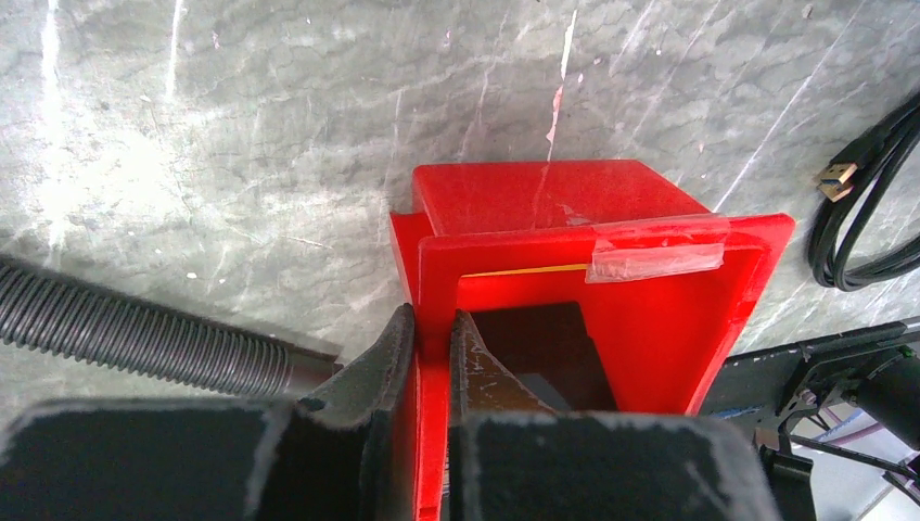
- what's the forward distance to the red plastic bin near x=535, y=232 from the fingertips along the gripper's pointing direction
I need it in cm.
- 0.7 centimeters
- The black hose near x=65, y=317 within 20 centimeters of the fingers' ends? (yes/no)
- yes
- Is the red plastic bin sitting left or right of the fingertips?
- right
